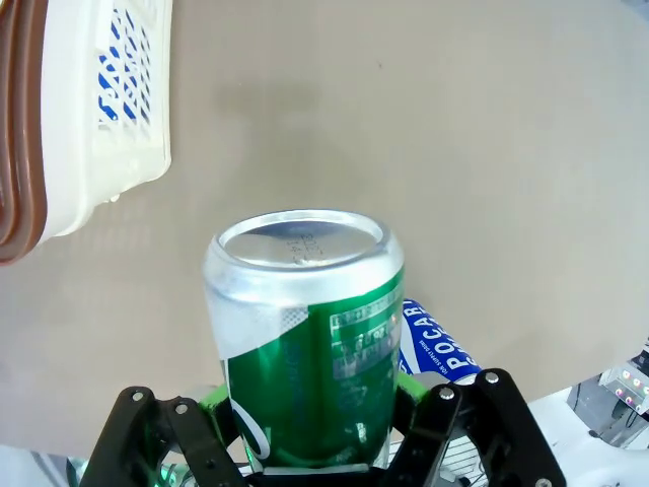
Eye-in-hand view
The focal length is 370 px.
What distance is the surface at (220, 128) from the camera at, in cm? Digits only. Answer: 27.3
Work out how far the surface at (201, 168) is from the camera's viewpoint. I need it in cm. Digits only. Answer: 27.9
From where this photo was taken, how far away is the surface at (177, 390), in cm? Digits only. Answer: 32.8
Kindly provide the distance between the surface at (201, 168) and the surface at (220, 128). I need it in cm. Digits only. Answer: 3.6
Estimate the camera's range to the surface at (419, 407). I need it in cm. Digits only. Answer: 9.8
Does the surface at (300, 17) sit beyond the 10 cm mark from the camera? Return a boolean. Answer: True
